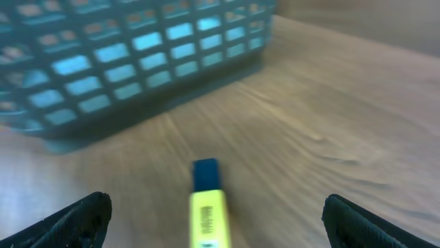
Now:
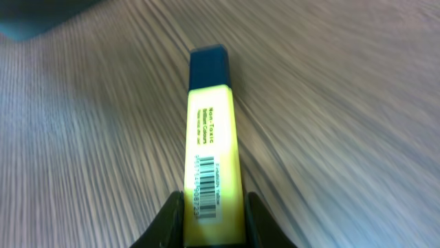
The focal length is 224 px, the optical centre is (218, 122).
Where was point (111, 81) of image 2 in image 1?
[135, 202]
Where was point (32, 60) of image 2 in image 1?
[67, 174]
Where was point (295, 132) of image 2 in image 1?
out of view
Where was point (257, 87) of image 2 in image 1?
[257, 219]
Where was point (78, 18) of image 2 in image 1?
[110, 139]
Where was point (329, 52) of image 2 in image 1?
[310, 193]
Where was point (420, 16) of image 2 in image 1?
[370, 169]
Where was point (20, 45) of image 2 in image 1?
[58, 157]
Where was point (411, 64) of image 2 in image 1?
[369, 209]
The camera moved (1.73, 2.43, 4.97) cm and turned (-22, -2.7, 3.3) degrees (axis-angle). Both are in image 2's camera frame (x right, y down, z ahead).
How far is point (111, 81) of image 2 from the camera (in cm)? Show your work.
Same point in image 1: (135, 202)
Lens distortion: small
Without the rotation = (135, 202) rotated by (22, 2.7, -3.3) degrees = (153, 116)
Disparity in x = 153 - 111 = 42 px
Pixels from centre = 153 - 218 = -65 px
Depth = (focal length · move right - pixels from centre · move ahead) / disparity = (224 · 1.73 - (-65) · 4.97) / 42 = (387.52 - (-323.05)) / 42 = 710.57 / 42 = 16.9 cm
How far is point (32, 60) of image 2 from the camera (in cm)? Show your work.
Same point in image 1: (67, 174)
Lens distortion: small
Without the rotation = (67, 174) rotated by (22, 2.7, -3.3) degrees = (85, 95)
Disparity in x = 85 - 32 = 53 px
Pixels from centre = 85 - 218 = -133 px
Depth = (focal length · move right - pixels from centre · move ahead) / disparity = (224 · 1.73 - (-133) · 4.97) / 53 = (387.52 - (-661.01)) / 53 = 1048.53 / 53 = 19.8 cm
